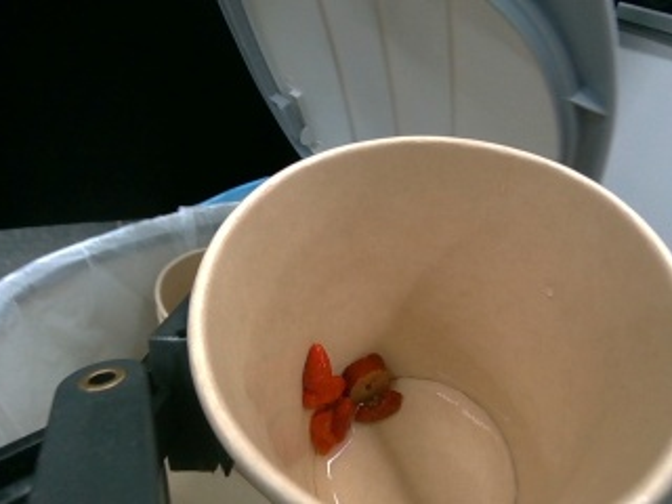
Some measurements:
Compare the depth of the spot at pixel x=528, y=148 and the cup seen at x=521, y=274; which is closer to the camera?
cup seen at x=521, y=274

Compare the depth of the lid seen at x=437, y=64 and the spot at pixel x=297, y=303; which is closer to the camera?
spot at pixel x=297, y=303

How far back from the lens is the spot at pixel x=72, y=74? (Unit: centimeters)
73.5

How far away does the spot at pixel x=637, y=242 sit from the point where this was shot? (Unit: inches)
3.0

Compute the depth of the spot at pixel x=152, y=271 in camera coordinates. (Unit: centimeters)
27.0

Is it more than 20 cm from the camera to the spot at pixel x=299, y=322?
no

